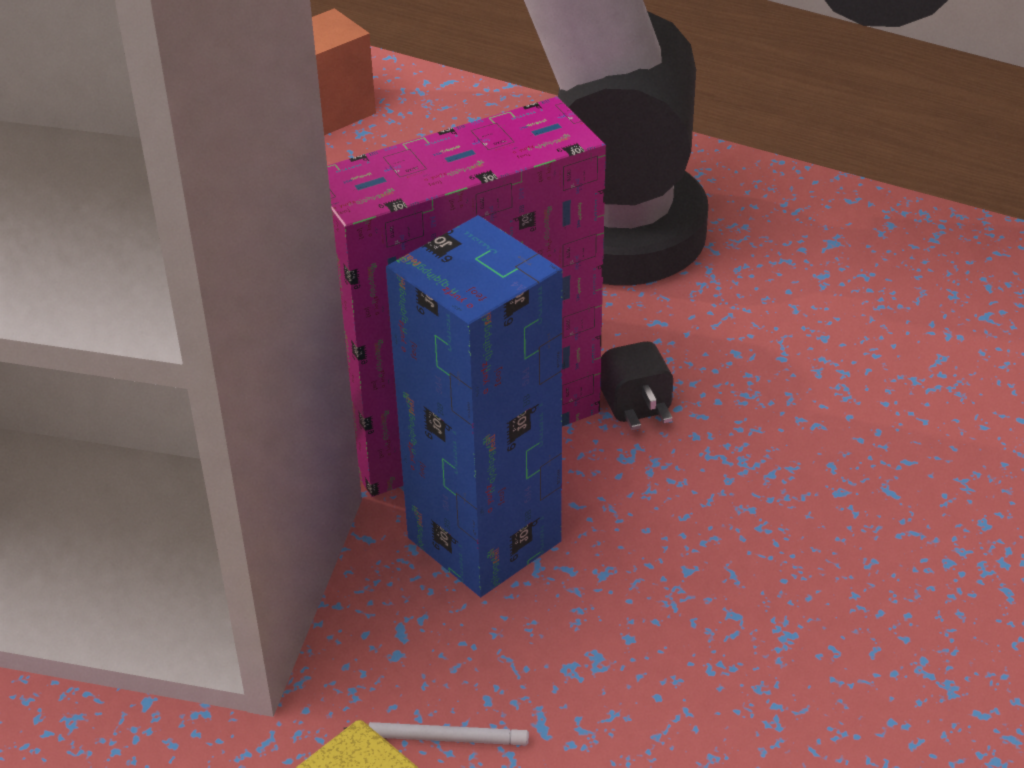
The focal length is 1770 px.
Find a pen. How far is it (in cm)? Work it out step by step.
Position in the image: (451, 733)
Edge pixels: (373, 729), (528, 737)
Size in pixels = sqrt((528 - 373)^2 + (737 - 729)^2) = 155 px
Actual size: about 8.7 cm
Distance = focal length * actual size / size in pixels = 1770 * 8.7 / 155 = 99.3 cm
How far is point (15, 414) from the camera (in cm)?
115.5
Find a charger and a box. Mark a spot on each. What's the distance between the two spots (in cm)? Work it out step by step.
Charger: pixel (636, 383), depth: about 116.1 cm
Box: pixel (479, 400), depth: about 96.7 cm
Offset in the image plane: about 10.0 cm
Depth offset = 116.1 - 96.7 = 19.4 cm
Distance = sqrt(offset in the image plane^2 + depth offset^2) = sqrt(10.0^2 + 19.4^2) = 21.8 cm
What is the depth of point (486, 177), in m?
1.023
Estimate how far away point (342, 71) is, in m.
1.421
